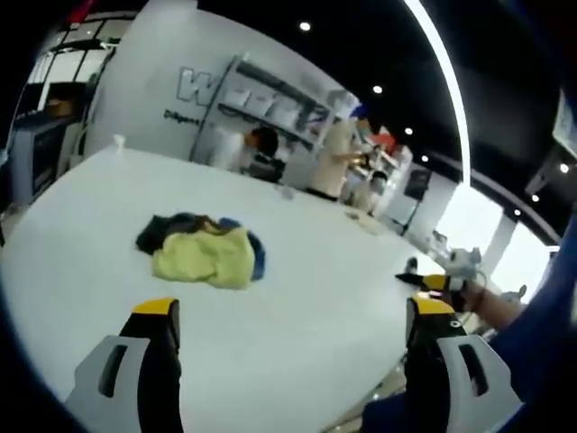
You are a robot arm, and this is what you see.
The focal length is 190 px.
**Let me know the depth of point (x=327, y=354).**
11in

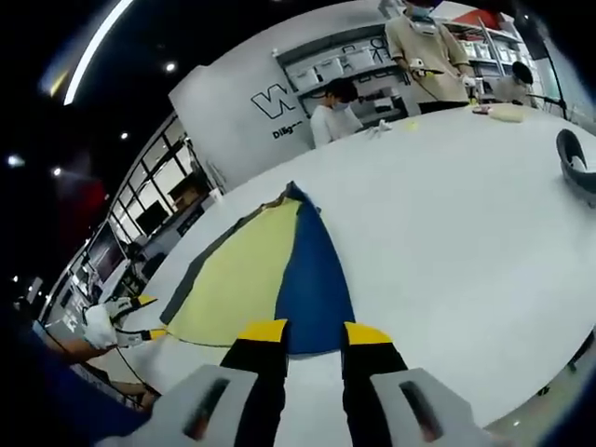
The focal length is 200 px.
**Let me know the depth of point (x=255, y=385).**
2in

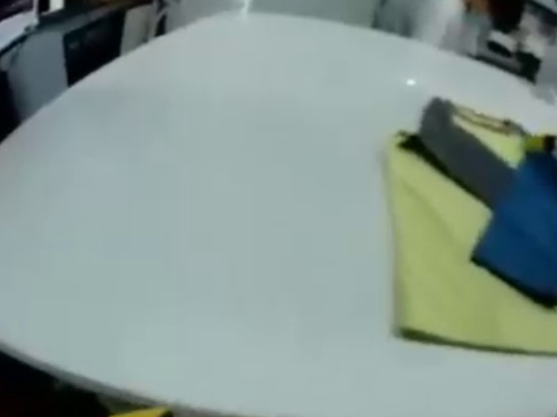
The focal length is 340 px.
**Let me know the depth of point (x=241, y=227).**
10in

